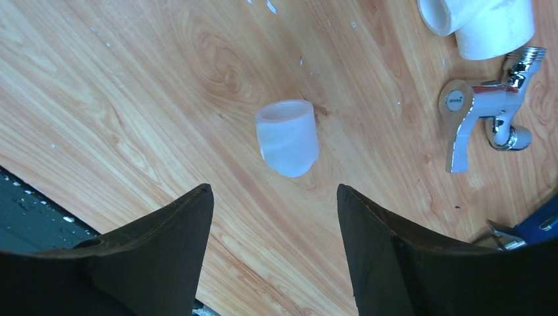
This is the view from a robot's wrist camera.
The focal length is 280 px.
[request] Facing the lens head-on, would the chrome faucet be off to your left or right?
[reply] left
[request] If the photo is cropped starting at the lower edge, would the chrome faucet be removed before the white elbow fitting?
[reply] yes
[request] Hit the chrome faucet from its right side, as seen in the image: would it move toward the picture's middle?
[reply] yes
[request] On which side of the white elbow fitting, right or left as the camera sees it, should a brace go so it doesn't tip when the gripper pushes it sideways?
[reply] right
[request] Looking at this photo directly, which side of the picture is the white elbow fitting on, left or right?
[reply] right
